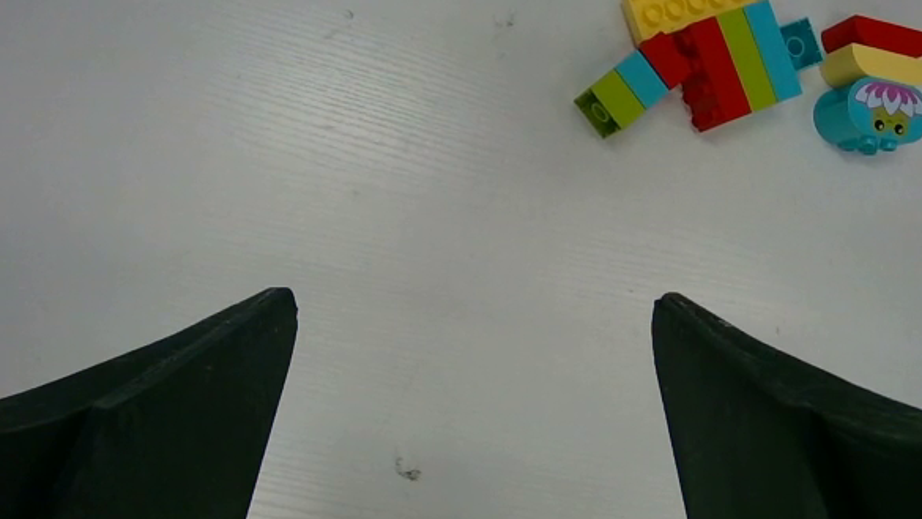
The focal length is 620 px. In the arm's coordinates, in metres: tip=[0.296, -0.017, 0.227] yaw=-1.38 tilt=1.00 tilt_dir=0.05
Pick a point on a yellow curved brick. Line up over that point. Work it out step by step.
Yellow curved brick: at (856, 62)
Where the gripper would land: (402, 300)
Error right in the picture ≈ 0.278 m
Error up in the picture ≈ 0.151 m
Picture right, in the arm's axes = (cos(yaw), sin(yaw)) = (cos(-1.38), sin(-1.38)) = (0.190, -0.982)
Picture up, in the arm's axes = (-sin(yaw), cos(yaw)) = (0.982, 0.190)
Move = error right * picture right + error up * picture up = 0.278 * (0.190, -0.982) + 0.151 * (0.982, 0.190) = (0.201, -0.244) m
Target = tip + move = (0.296, -0.017) + (0.201, -0.244) = (0.497, -0.261) m
Length of the move = sqrt(0.201^2 + (-0.244)^2) = 0.316 m
Lined up before moving (within 0.02 m)? 0.316 >= 0.02, so no
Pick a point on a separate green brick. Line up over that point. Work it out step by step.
Separate green brick: at (735, 26)
Where the gripper would land: (402, 300)
Error right in the picture ≈ 0.191 m
Error up in the picture ≈ 0.165 m
Picture right, in the arm's axes = (cos(yaw), sin(yaw)) = (cos(-1.38), sin(-1.38)) = (0.190, -0.982)
Picture up, in the arm's axes = (-sin(yaw), cos(yaw)) = (0.982, 0.190)
Move = error right * picture right + error up * picture up = 0.191 * (0.190, -0.982) + 0.165 * (0.982, 0.190) = (0.198, -0.156) m
Target = tip + move = (0.296, -0.017) + (0.198, -0.156) = (0.494, -0.173) m
Length of the move = sqrt(0.198^2 + (-0.156)^2) = 0.252 m
Lined up before moving (within 0.02 m)? 0.252 >= 0.02, so no
